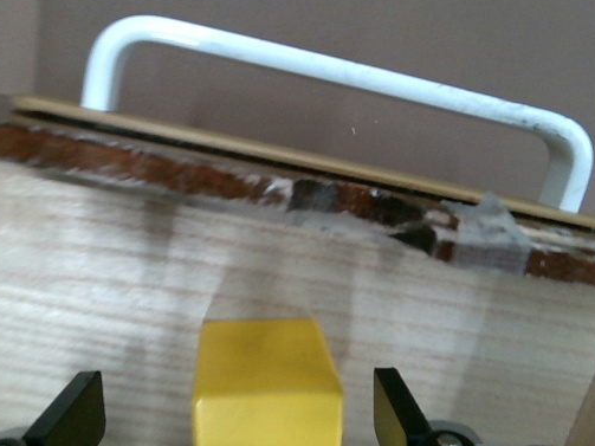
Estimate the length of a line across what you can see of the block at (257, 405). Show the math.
Actual size ≈ 4.6 cm
Endpoints: (193, 405), (342, 405)
Apparent size = 342 − 193 = 149 px
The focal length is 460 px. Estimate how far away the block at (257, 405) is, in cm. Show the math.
Distance = focal length × actual size / apparent size = 460 × 4.6 / 149 = 14.2 cm
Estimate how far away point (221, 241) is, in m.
0.178
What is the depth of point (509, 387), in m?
0.205
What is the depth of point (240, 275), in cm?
18.2
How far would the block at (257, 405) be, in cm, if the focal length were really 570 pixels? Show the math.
Distance = focal length × actual size / apparent size = 570 × 4.6 / 149 = 17.6 cm
